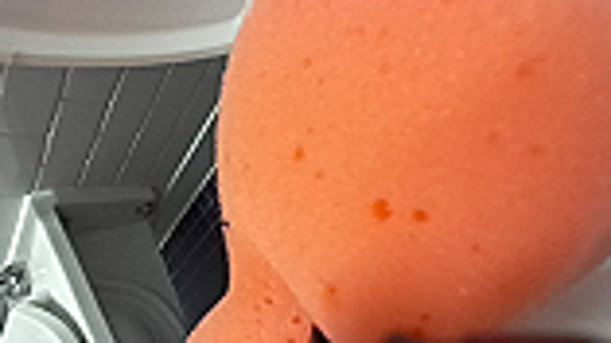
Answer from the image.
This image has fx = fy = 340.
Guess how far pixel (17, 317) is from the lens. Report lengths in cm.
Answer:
56.6cm
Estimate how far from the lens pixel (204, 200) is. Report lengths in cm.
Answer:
99.5cm
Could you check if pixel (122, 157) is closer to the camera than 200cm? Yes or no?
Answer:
yes
